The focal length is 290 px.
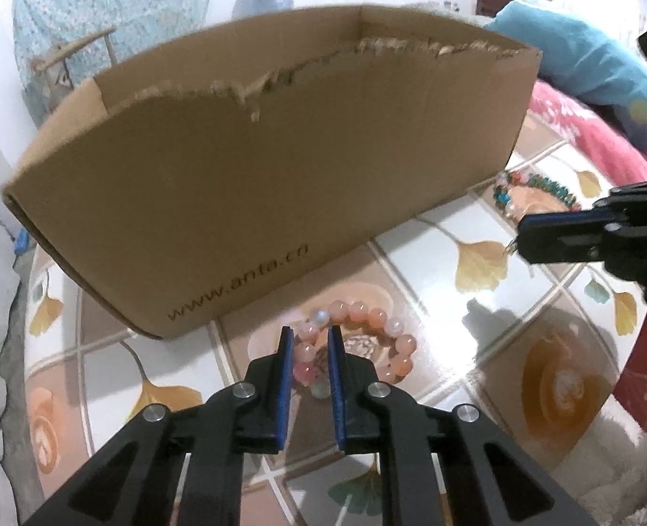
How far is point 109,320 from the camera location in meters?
0.145

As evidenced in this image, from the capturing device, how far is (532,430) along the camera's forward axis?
99 mm

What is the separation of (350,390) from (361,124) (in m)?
0.094

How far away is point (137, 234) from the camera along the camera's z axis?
8.4cm

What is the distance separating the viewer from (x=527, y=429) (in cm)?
9.9

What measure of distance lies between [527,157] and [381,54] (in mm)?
233

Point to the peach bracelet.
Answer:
(359, 342)

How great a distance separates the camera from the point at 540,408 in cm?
10.4

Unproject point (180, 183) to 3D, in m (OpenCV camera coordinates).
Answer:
(-0.044, -0.025, 0.080)

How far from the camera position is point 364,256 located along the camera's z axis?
0.167 metres

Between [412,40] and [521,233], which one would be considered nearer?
[521,233]

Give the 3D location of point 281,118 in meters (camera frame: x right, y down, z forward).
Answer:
(-0.013, -0.045, 0.082)

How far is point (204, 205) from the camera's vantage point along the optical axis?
0.092m

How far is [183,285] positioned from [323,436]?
8.9 centimetres

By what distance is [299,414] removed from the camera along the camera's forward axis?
117mm

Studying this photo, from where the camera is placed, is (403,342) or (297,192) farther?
(403,342)

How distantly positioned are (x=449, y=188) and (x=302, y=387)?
0.509ft

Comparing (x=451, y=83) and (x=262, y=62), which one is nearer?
(x=451, y=83)
